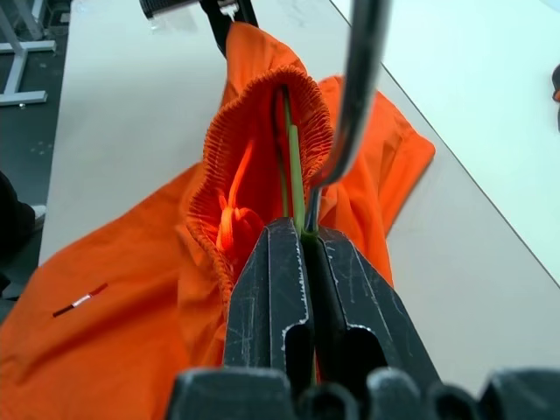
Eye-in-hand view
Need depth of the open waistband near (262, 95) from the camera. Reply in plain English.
Somewhere near 12.8 cm.
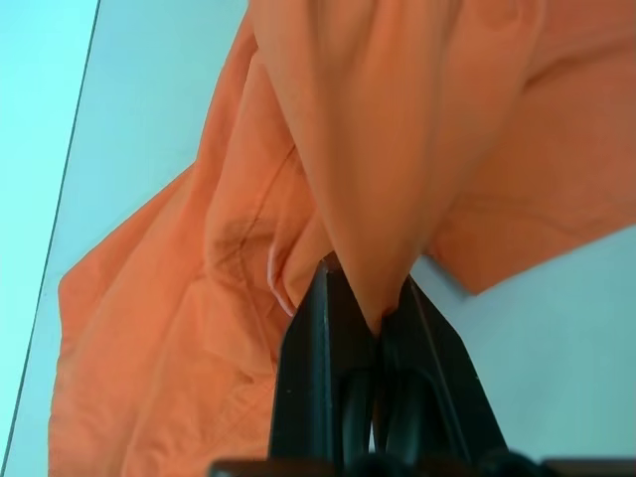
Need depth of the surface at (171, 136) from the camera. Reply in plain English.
Somewhere near 24.4 cm.
